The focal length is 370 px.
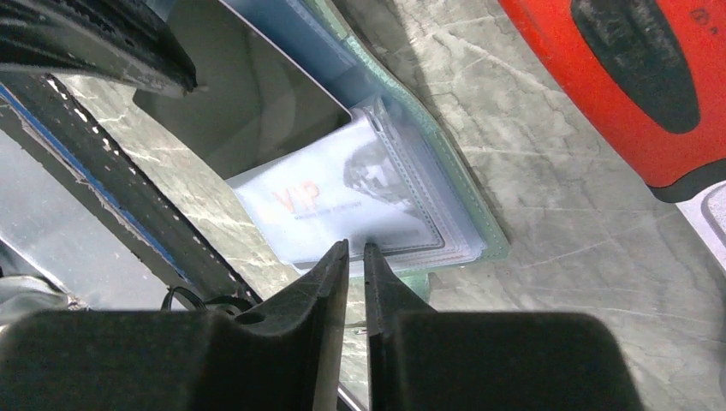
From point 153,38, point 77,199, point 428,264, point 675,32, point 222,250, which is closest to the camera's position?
point 675,32

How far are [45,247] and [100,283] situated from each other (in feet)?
0.292

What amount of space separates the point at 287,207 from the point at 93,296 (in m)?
0.542

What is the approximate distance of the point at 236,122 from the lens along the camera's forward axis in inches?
5.56

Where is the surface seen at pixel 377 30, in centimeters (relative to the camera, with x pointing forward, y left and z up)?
(11.6, -0.2, 5.4)

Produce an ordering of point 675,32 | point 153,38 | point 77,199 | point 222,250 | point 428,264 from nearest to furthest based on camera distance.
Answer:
point 675,32
point 153,38
point 428,264
point 222,250
point 77,199

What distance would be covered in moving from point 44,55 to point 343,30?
88mm

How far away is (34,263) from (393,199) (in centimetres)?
70.7

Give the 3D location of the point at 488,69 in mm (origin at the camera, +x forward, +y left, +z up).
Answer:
(109, -35, 39)

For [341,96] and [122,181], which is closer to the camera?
[341,96]

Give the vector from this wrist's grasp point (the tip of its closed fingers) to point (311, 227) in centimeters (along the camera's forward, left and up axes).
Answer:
(0.7, 1.9, 0.9)

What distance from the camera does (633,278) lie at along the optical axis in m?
0.130

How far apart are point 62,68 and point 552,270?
7.07 inches

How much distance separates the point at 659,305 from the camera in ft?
0.432

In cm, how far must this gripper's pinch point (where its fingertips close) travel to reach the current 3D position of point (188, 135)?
8.8

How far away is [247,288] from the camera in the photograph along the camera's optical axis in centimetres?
28.3

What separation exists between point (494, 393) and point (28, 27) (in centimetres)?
13.4

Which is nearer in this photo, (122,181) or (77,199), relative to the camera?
(122,181)

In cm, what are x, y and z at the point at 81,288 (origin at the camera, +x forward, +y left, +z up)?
(53.7, 42.0, -12.4)

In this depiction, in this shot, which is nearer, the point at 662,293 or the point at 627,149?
the point at 627,149

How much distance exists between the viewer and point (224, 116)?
0.142m

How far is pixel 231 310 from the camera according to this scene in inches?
11.47

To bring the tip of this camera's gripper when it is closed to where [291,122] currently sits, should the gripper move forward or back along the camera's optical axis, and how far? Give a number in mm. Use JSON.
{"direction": "back", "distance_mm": 21}

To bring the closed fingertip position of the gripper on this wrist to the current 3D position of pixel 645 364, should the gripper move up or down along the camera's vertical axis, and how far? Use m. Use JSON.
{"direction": "down", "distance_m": 0.048}

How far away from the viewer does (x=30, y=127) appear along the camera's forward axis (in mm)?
262

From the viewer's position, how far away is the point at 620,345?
0.498 ft

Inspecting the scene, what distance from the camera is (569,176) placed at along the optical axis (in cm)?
11.8
